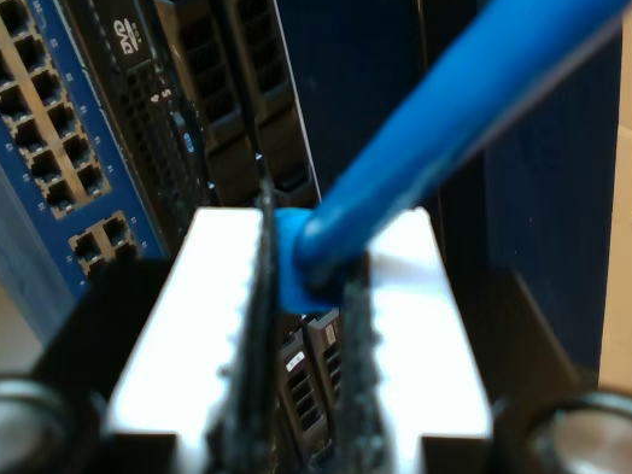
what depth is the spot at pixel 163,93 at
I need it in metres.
Its depth is about 0.295 m.
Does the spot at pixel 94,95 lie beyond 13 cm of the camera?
Yes
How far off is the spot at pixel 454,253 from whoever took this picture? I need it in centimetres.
About 50.7 cm.
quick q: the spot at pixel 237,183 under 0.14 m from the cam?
No
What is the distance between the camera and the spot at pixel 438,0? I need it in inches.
That's 14.6 in.
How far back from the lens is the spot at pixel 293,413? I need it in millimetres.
Around 437 mm.
